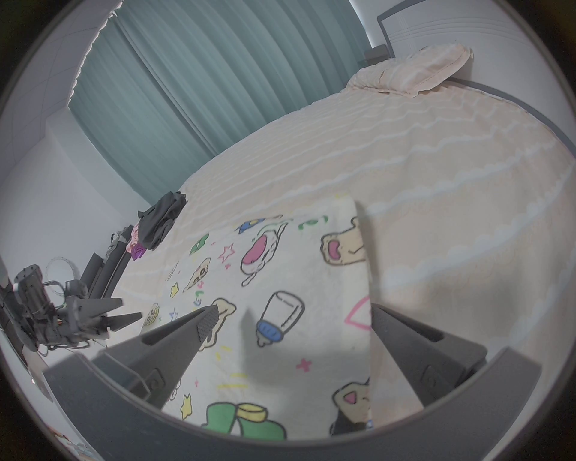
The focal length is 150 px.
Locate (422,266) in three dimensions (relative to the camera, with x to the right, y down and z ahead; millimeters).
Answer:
(103, 27, 94)

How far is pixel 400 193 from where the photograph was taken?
0.14 metres

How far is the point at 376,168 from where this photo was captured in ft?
0.60

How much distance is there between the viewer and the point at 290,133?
0.49 m

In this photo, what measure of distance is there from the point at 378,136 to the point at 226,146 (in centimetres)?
155.6

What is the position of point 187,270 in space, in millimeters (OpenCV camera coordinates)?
(-135, 54, 185)

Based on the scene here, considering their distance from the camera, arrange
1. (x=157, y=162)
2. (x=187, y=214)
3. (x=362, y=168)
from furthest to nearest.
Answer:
(x=157, y=162) → (x=187, y=214) → (x=362, y=168)

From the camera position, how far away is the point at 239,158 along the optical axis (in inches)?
24.11

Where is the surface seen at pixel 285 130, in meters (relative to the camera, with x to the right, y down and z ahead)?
(-0.007, -0.415, 0.574)

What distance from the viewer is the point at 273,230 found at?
13.5 cm

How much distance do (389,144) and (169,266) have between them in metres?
0.50

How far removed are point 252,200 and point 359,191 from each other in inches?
7.57

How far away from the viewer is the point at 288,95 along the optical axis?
1.04 m

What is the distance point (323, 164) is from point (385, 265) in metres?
0.20

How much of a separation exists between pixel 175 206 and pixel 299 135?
55.5 centimetres

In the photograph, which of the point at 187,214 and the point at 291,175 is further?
the point at 187,214

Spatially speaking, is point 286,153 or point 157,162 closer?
point 286,153

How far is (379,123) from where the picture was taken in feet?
0.85

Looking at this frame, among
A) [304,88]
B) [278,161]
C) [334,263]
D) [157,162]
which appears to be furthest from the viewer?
[157,162]

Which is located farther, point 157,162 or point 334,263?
point 157,162

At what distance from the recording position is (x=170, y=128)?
3.866 feet

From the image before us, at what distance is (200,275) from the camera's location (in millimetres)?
160

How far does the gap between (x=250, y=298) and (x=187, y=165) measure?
198.5 cm
